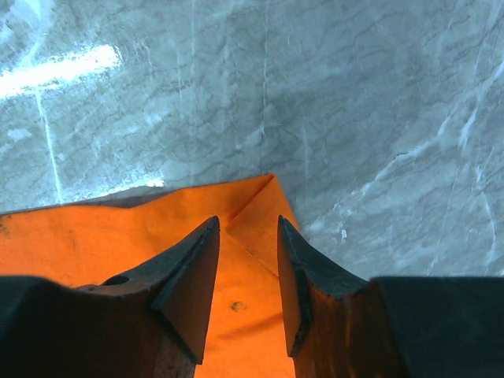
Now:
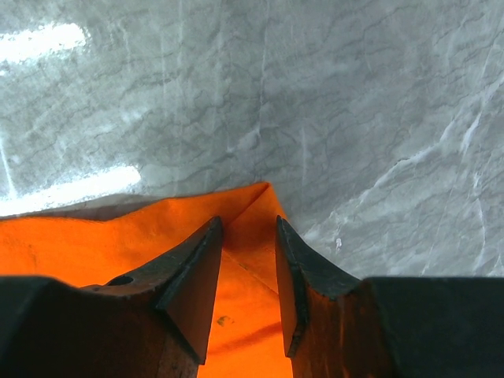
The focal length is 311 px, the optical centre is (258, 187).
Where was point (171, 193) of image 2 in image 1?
[188, 185]
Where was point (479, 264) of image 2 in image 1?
[492, 259]
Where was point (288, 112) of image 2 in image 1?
[289, 112]
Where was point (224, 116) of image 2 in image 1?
[232, 116]
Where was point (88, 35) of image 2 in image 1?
[118, 52]
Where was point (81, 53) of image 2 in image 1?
[113, 68]
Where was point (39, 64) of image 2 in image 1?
[80, 78]
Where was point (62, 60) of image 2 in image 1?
[98, 74]
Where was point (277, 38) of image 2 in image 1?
[276, 47]
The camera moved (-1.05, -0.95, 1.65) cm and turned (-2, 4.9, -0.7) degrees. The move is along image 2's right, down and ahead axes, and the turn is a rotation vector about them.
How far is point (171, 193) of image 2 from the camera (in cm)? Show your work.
Match in image 1: (188, 185)
Lens distortion: small
With the camera's turn undone = (188, 185) rotated by (2, -4.9, 0.7) degrees = (159, 173)
Disparity in y = 173 - 193 = -20 px
Pixels from centre = 173 - 187 = -14 px
Depth = (focal length * move down - pixels from centre * move ahead) / disparity = (311 * (-0.95) - (-14) * 1.65) / (-20) = (-295.45 - (-23.1)) / (-20) = -272.35 / (-20) = 13.6 cm
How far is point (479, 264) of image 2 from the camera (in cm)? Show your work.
Match in image 1: (492, 259)
Lens distortion: small
With the camera's turn undone = (492, 259) rotated by (2, -4.9, 0.7) degrees = (451, 246)
Disparity in x = 451 - 479 = -28 px
Pixels from centre = 451 - 258 = 193 px
Depth = (focal length * move right - pixels from centre * move ahead) / disparity = (311 * (-1.05) - 193 * 1.65) / (-28) = (-326.55 - 318.45) / (-28) = -645 / (-28) = 23.0 cm
